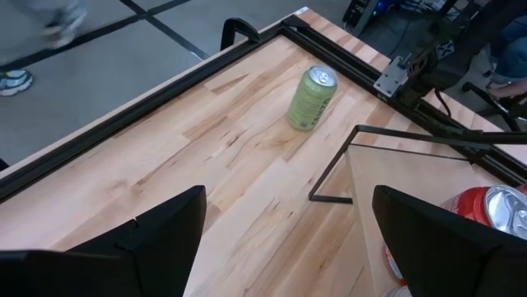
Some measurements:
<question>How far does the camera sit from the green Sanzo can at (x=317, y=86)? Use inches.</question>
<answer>The camera is 18.0 in from the green Sanzo can at (x=317, y=86).</answer>
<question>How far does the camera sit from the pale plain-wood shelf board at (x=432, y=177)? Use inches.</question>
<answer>The camera is 14.1 in from the pale plain-wood shelf board at (x=432, y=177).</answer>
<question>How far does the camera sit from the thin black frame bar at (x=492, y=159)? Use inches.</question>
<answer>The camera is 24.7 in from the thin black frame bar at (x=492, y=159).</answer>
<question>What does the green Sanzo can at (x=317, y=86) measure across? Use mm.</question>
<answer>63 mm or so.</answer>
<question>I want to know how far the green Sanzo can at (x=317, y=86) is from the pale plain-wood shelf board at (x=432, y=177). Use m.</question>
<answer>I get 0.224 m.</answer>
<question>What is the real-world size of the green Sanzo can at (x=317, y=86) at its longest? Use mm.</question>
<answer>Roughly 130 mm.</answer>
